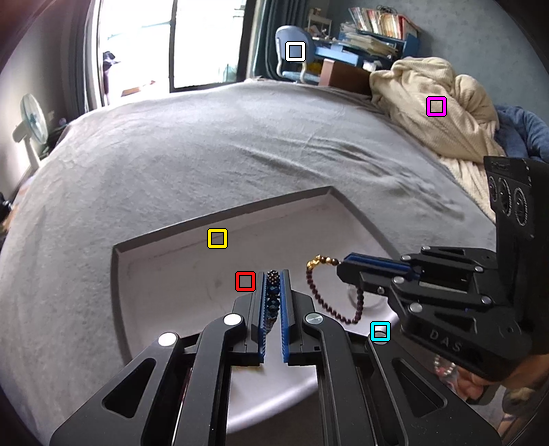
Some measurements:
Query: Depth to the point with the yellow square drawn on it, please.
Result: 24.4 centimeters
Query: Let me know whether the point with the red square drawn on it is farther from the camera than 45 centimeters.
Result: no
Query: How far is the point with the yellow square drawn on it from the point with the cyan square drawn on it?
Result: 20.9 centimeters
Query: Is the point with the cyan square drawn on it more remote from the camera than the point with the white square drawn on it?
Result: no
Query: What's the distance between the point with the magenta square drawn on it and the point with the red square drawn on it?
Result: 99.2 centimeters
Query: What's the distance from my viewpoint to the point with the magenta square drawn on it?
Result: 59.1 centimeters
